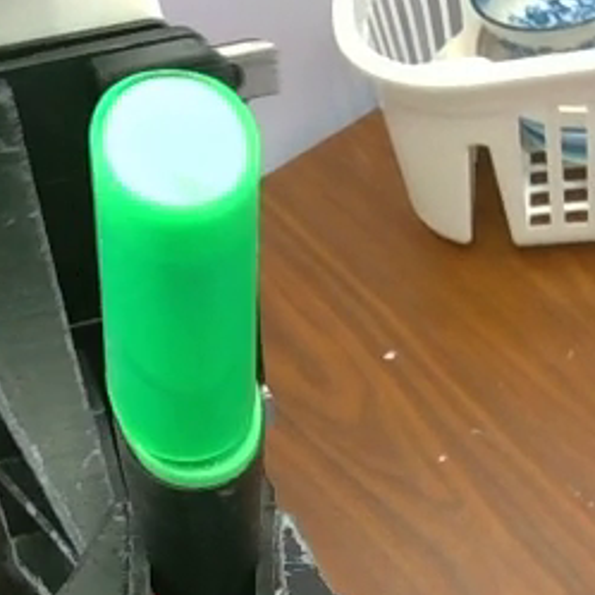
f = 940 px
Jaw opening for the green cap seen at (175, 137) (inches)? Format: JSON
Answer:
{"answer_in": 0.6}
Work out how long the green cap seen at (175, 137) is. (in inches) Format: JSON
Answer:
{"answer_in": 1.7}
